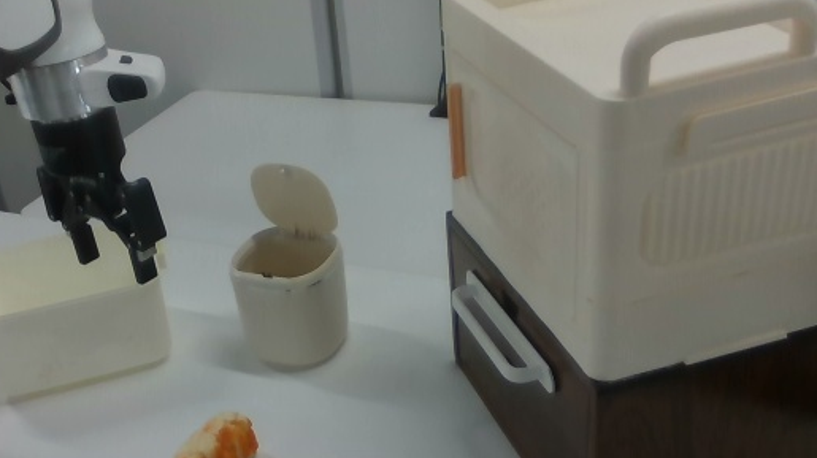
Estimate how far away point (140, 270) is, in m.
0.90
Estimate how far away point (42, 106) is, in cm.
81.7
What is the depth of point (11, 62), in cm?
73.5
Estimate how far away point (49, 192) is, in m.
0.94
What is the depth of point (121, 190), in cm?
84.9
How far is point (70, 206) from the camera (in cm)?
91.2
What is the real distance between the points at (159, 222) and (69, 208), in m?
0.10
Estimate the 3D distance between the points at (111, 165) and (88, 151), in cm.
2.6
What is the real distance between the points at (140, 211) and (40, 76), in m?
0.14
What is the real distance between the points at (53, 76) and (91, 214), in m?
0.15
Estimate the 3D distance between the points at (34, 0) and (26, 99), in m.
0.11
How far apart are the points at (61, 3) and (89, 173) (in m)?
0.15
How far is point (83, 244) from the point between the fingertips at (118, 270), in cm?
4.8
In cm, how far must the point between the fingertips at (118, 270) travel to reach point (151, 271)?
5.6
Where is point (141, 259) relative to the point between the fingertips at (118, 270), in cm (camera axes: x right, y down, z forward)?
3.2, -0.8, -5.2
